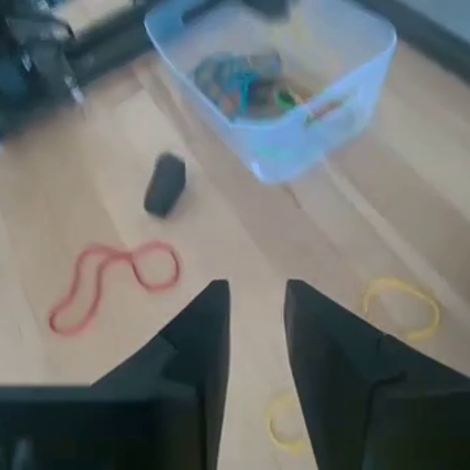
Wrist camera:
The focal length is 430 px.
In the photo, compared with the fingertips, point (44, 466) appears lower.
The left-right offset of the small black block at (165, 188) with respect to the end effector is 6cm to the left.
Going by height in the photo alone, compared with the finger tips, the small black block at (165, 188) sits higher.
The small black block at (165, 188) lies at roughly 37cm from the camera.
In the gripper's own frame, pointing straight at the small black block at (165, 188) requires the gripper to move down.
